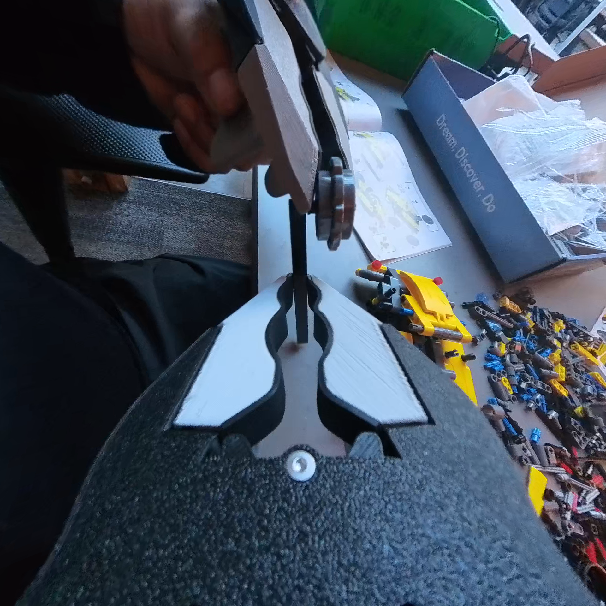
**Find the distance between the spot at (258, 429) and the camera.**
0.070 m

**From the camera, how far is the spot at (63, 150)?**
0.209 m

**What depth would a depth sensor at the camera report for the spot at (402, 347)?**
0.087 m

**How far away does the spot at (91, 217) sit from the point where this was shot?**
0.840 m

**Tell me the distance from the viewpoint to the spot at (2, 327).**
0.119 m

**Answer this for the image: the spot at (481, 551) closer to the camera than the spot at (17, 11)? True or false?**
True

